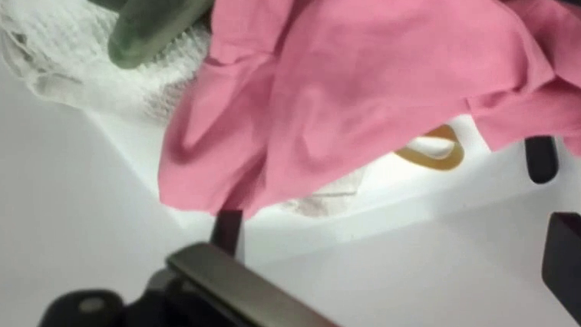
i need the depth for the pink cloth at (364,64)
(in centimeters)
Around 22.5 cm.

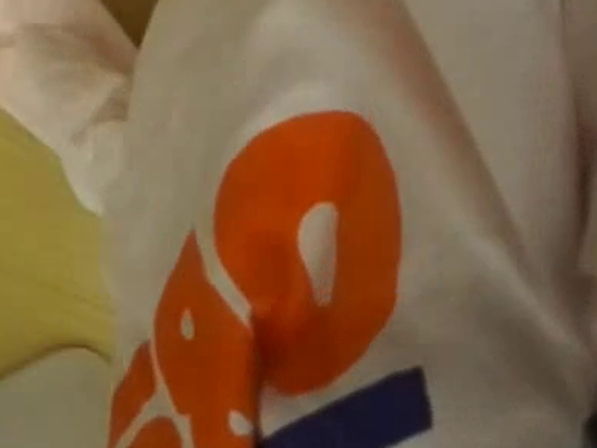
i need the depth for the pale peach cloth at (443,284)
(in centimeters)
Around 16.7 cm.

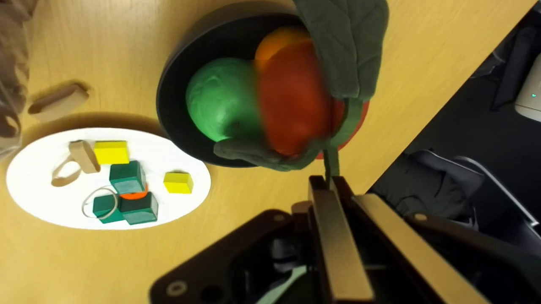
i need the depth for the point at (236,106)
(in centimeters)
Around 26.2 cm.

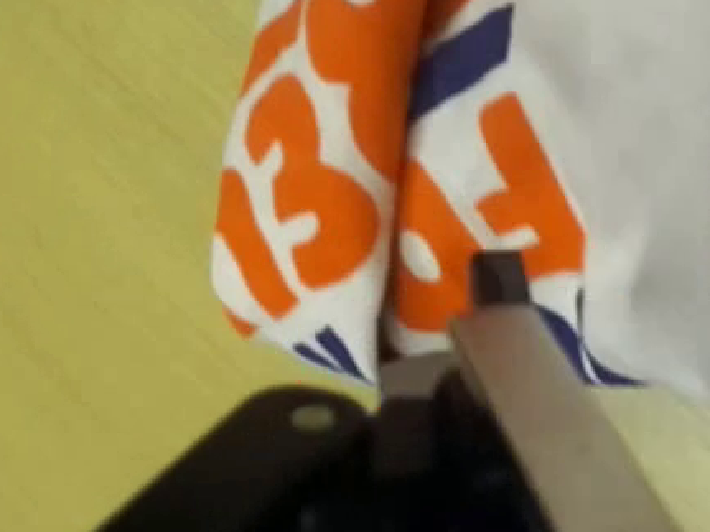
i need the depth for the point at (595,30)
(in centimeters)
Around 20.4 cm.

